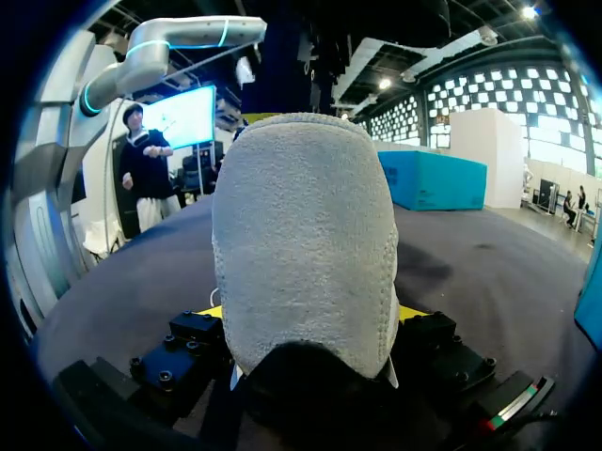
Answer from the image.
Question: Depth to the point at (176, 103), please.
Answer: 139.8 cm.

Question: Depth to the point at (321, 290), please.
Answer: 5.1 cm.

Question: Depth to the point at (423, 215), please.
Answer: 38.2 cm.

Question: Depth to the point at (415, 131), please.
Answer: 511.0 cm.

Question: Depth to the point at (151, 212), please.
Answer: 116.1 cm.

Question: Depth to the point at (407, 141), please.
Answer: 545.5 cm.

